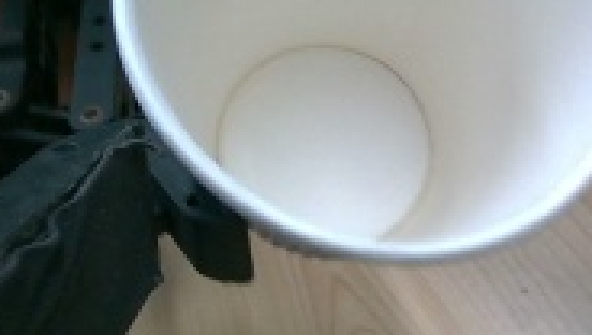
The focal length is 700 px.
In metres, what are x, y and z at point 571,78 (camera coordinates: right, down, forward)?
(0.048, -0.015, 0.116)

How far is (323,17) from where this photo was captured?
0.523 ft

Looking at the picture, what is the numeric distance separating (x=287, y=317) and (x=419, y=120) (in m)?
0.155

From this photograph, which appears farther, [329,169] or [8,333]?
[329,169]

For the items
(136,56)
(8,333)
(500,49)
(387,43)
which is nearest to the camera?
(8,333)

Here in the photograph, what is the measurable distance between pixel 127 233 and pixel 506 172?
72 millimetres

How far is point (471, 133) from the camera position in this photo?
0.493 ft

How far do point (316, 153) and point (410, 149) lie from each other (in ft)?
0.074

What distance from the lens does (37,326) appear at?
0.074m

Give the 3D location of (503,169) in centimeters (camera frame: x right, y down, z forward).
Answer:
(4.0, 0.0, 13.1)

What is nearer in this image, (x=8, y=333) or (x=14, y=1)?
(x=8, y=333)

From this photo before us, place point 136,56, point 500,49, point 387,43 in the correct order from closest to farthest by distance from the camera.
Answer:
1. point 136,56
2. point 500,49
3. point 387,43

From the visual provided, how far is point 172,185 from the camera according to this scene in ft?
0.485

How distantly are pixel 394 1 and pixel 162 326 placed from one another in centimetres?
21.5

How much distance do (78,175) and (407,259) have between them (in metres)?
0.040

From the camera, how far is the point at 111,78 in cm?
16.9

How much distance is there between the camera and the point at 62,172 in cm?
8.3

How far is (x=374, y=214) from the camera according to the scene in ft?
0.545

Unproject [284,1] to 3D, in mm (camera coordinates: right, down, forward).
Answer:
(-2, -36, 151)

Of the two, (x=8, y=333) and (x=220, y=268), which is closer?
(x=8, y=333)

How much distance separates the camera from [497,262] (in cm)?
28.5

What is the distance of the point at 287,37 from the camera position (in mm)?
164
